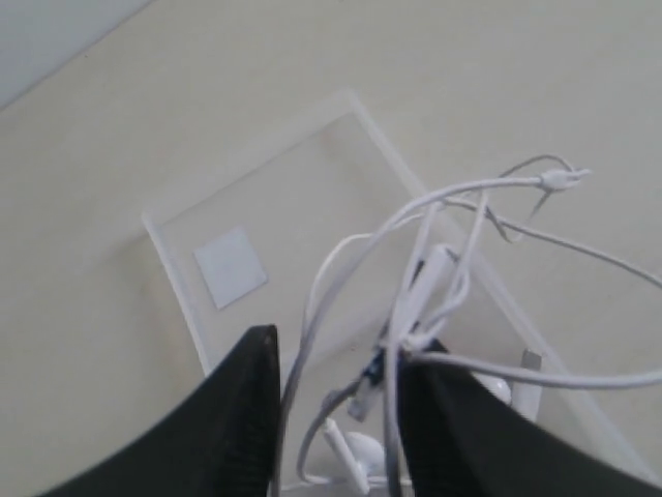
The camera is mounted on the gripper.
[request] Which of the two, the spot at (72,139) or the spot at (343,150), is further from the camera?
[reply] spot at (72,139)
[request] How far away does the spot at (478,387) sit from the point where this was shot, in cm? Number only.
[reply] 8.6
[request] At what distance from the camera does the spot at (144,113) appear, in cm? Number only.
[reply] 27.9
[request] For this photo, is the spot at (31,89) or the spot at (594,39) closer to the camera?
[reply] spot at (594,39)
